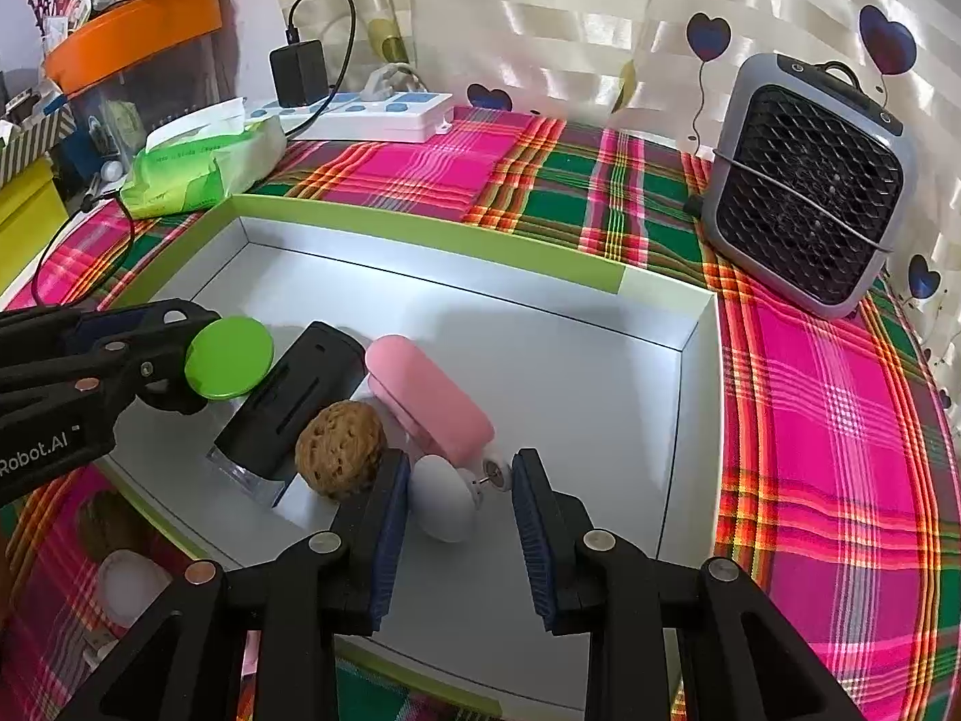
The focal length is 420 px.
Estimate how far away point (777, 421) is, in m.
0.140
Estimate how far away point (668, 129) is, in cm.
31.5
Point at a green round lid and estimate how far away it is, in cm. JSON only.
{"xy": [229, 356], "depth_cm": 12.9}
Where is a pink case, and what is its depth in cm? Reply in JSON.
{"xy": [449, 427], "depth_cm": 12.2}
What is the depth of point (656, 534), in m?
0.115
